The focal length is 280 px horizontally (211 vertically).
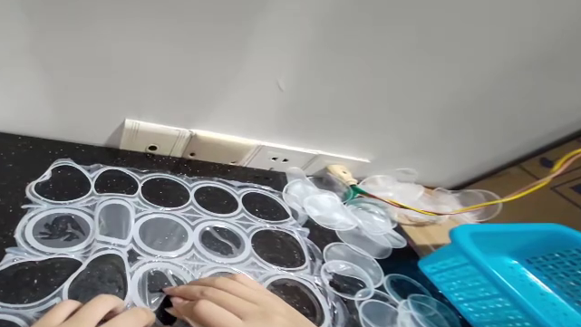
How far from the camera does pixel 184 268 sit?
22.8 centimetres

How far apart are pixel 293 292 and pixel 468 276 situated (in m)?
0.16

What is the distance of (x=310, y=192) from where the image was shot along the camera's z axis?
427 millimetres

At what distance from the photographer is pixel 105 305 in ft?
0.44

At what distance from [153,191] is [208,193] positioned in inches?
2.73

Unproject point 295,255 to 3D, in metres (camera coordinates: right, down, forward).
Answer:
(0.009, 0.125, 0.314)

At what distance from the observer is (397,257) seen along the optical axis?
402 millimetres

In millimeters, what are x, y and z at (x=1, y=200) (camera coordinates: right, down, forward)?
(-248, 34, 179)

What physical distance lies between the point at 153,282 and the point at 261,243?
0.13 m

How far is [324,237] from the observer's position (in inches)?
14.44

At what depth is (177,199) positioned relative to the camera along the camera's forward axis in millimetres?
298

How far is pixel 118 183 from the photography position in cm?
27.3

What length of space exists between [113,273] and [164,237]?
69mm

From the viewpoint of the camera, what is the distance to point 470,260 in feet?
1.11

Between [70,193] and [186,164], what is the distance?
0.16 metres

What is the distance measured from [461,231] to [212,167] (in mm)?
262

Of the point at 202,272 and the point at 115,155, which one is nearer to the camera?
the point at 202,272

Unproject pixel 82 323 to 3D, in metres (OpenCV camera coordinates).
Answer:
(-0.108, 0.120, 0.115)

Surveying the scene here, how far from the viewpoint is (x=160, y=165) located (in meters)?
0.33
